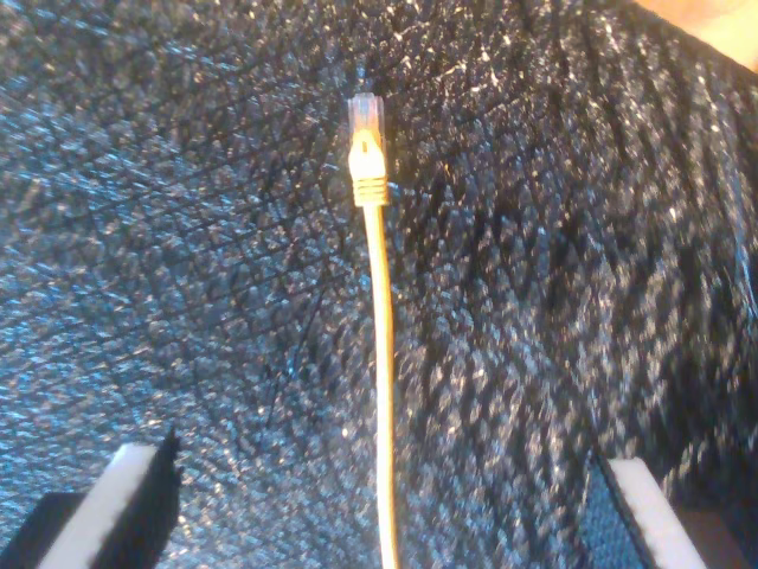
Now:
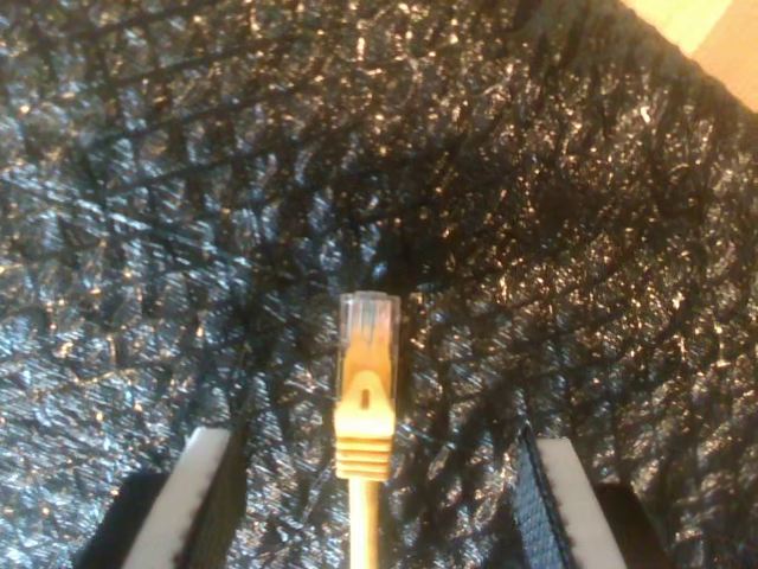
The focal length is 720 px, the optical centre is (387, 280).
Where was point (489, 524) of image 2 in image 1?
[460, 252]
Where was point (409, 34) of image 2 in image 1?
out of view
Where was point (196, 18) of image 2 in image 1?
out of view
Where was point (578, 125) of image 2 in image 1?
out of view
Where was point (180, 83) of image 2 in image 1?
out of view
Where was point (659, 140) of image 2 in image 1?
out of view
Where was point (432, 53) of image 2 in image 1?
out of view
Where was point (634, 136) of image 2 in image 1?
out of view
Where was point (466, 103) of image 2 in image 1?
out of view
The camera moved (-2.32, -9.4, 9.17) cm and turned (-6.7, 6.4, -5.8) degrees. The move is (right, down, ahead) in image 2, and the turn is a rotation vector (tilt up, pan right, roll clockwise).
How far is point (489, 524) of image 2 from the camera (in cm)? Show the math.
Same point in image 1: (460, 252)
Lens distortion: small
Without the rotation = (460, 252) rotated by (6.7, -6.4, 5.8) degrees = (386, 171)
Disparity in y = 171 − 524 = -353 px
Pixels from centre = 171 − 280 = -109 px
Depth = (focal length × move down − pixels from centre × move ahead) ÷ disparity = (720 × (-9.4) − (-109) × 9.17) ÷ (-353) = (-6768 − (-999.53)) ÷ (-353) = -5768.47 ÷ (-353) = 16.3 cm
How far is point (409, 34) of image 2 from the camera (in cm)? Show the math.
Same point in image 1: out of view, so can't triangulate
Estimated depth ≈ 12.8 cm
